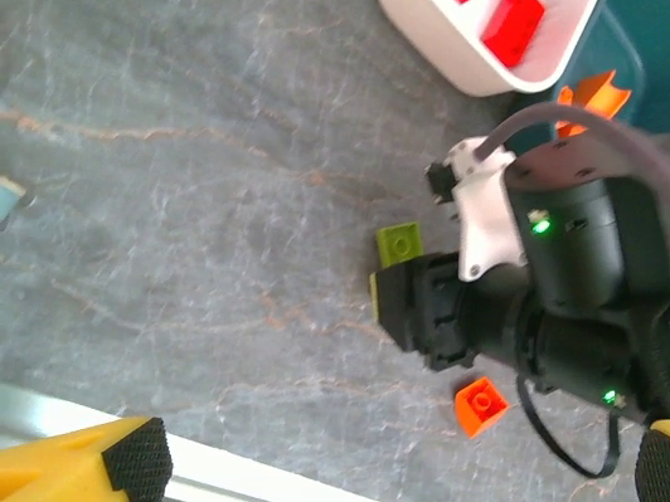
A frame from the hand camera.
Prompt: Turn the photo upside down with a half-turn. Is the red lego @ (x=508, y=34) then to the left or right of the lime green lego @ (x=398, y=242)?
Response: left

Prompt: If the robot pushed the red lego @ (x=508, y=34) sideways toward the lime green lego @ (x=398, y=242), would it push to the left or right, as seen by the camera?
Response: left

